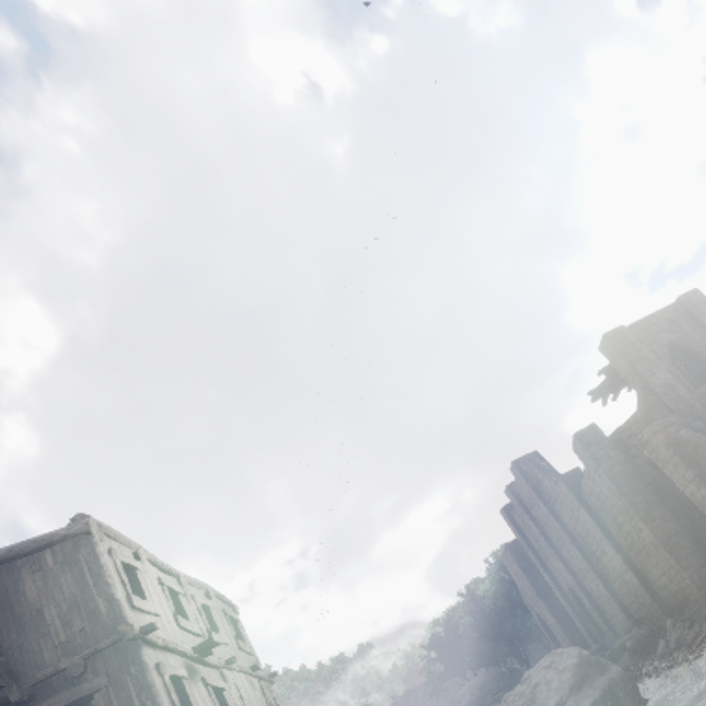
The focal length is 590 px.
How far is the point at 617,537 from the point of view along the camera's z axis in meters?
28.7

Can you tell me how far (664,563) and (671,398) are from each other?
8.05 meters

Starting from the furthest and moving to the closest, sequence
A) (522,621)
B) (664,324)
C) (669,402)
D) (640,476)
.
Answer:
(522,621) → (664,324) → (669,402) → (640,476)

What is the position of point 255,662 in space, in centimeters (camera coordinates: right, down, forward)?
(-313, 1003, 1812)

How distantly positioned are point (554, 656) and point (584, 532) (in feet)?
31.5

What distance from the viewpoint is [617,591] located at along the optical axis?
1244 inches

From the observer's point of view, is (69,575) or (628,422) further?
(628,422)

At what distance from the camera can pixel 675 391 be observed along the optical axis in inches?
1101

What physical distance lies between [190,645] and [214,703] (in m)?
1.55

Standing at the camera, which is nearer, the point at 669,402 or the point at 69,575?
the point at 69,575

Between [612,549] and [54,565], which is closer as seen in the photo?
[54,565]

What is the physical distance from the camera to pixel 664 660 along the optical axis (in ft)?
75.2

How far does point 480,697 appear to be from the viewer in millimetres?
65795

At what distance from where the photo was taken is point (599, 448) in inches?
1059

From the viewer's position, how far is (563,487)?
31.6 metres

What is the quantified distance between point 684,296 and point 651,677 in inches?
765

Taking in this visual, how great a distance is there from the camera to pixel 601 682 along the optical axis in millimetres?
21651

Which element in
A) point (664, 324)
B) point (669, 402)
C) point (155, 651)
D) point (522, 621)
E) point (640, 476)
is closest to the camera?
point (155, 651)

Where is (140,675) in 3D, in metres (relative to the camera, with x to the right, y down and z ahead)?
(-3.81, 5.83, 10.21)

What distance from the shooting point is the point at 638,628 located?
2822cm

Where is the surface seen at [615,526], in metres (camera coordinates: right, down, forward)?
(13.43, 8.93, 28.31)

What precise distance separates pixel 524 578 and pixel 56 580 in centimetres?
4453

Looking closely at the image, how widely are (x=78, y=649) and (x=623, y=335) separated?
28.2m
